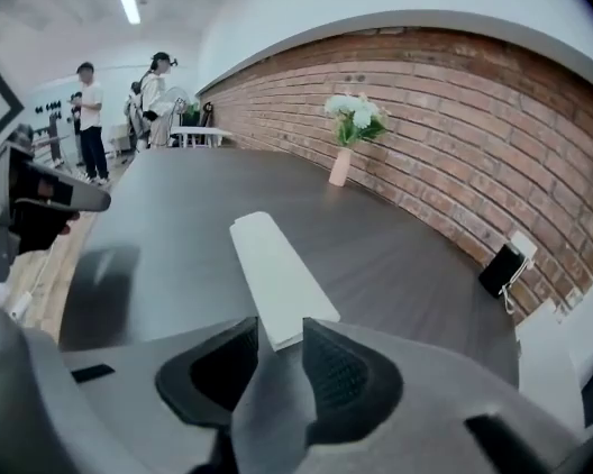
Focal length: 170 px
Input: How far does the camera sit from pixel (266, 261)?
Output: I'd say 6.3 in.
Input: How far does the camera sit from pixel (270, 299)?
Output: I'd say 5.2 in.
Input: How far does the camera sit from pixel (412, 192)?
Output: I'd say 21.3 in.
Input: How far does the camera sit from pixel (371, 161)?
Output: I'd say 25.0 in.
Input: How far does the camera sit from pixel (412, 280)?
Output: I'd say 9.9 in.
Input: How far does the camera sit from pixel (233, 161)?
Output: I'd say 21.7 in.
